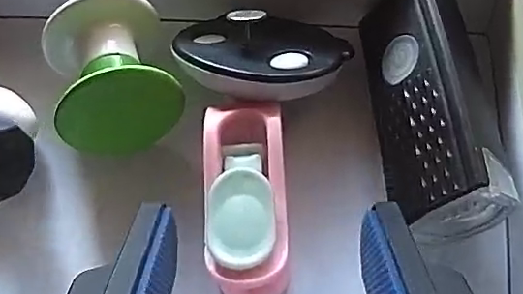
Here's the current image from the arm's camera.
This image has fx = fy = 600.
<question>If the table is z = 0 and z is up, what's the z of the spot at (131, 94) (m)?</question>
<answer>0.024</answer>
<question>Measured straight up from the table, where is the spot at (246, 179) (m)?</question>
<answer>0.022</answer>
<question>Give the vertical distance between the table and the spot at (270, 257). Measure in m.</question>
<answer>0.020</answer>
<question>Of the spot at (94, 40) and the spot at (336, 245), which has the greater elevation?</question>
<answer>spot at (94, 40)</answer>
